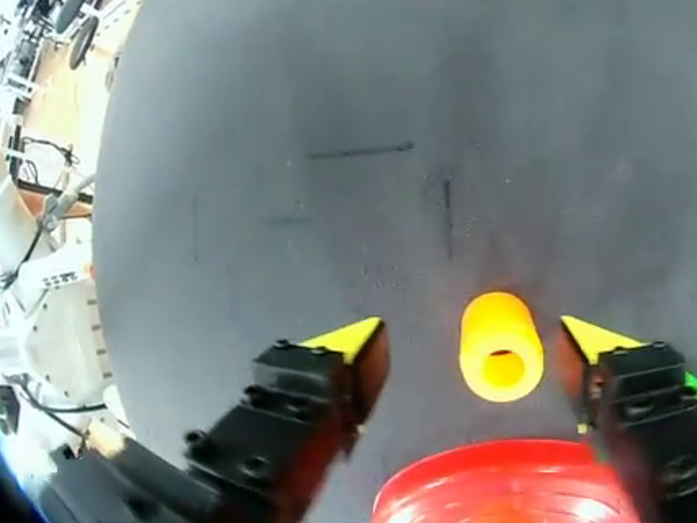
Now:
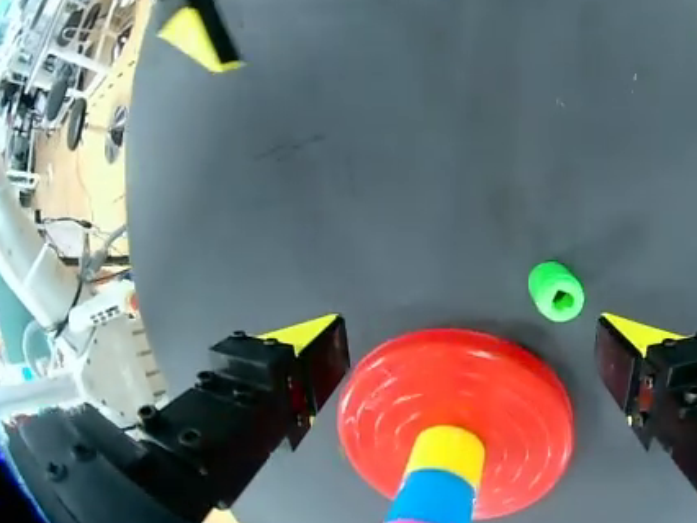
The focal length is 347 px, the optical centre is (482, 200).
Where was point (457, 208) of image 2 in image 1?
[599, 298]
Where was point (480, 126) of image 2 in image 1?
[646, 193]
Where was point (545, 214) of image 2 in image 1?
[691, 317]
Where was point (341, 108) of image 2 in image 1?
[449, 110]
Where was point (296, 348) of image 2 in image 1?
on the gripper
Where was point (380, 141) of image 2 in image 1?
[507, 179]
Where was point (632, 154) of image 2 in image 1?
out of view
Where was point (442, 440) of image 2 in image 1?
out of view
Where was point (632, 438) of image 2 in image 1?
out of view
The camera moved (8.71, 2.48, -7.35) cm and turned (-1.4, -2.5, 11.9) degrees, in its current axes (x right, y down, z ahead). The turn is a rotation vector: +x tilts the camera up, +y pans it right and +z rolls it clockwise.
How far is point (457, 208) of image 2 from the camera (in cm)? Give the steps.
Match in image 1: (599, 298)
Lens distortion: too large to triangulate
Estimated depth ≈ 22.6 cm
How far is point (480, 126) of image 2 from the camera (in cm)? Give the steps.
Match in image 1: (646, 193)
Lens distortion: too large to triangulate
Estimated depth ≈ 22.8 cm
